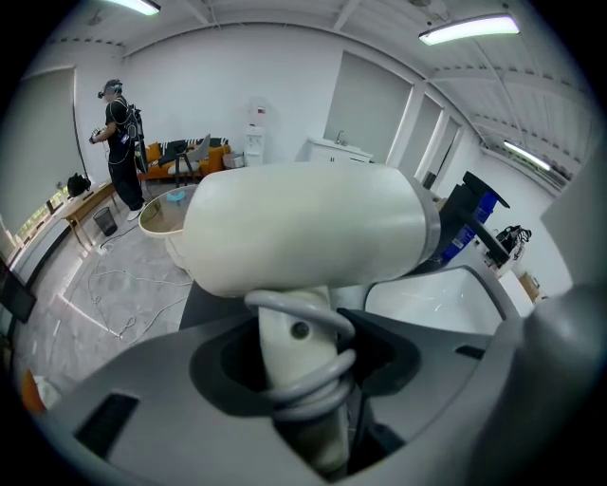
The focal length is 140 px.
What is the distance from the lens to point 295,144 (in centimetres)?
211.6

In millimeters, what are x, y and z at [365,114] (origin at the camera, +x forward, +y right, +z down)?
(1860, 1053, -2204)

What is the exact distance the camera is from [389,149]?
2.32 meters

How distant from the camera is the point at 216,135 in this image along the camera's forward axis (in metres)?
1.77

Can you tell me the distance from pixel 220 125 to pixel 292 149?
4.087 feet

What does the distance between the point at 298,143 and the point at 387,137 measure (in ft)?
5.68

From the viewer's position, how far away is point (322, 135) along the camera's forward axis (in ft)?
6.74

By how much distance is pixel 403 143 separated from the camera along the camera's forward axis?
216.4 centimetres

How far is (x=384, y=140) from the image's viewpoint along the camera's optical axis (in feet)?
7.22

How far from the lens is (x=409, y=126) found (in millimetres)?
1931

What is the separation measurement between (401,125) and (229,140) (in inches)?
122.51

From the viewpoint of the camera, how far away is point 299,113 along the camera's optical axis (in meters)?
1.78

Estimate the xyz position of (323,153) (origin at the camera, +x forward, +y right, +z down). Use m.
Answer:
(1.883, 0.285, -1.301)

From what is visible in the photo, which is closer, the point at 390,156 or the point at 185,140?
the point at 185,140

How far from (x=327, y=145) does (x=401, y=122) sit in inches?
69.78

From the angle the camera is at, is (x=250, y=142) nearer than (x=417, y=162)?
Yes

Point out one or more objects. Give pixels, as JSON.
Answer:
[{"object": "person", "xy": [118, 142]}]
